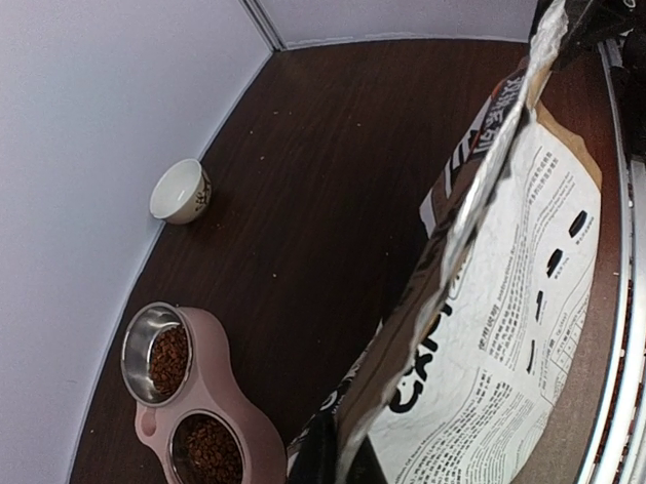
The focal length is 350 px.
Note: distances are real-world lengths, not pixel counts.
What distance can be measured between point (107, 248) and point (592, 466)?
2.494ft

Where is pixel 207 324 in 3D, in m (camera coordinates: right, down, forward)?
(-0.152, 0.108, 0.432)

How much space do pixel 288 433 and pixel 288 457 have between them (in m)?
0.03

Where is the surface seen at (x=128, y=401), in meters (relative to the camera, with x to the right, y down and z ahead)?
(-0.319, 0.257, 0.464)

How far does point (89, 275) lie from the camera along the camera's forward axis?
51.9 centimetres

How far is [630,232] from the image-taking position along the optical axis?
0.29m

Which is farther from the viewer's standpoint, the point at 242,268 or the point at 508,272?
the point at 242,268

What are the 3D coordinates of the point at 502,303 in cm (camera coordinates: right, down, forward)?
(8.6, 2.9, 14.9)

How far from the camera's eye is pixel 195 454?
34.4cm

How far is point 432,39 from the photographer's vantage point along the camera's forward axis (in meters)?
0.56

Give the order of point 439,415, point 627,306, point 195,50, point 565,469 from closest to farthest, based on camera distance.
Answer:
1. point 439,415
2. point 565,469
3. point 627,306
4. point 195,50

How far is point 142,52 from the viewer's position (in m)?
0.53

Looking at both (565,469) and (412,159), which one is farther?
(412,159)

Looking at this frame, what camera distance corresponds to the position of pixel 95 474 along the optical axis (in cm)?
42.8

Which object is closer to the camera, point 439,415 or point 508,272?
point 439,415

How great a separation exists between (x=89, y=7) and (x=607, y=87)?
0.86 metres

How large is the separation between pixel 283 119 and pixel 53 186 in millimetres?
420

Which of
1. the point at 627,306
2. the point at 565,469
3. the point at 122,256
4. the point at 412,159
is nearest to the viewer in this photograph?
the point at 565,469

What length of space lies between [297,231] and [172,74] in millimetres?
435

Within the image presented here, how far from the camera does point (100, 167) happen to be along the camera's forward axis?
510 millimetres

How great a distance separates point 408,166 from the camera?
0.45 m

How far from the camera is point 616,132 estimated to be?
344 millimetres

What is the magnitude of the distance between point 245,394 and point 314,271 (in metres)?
0.18
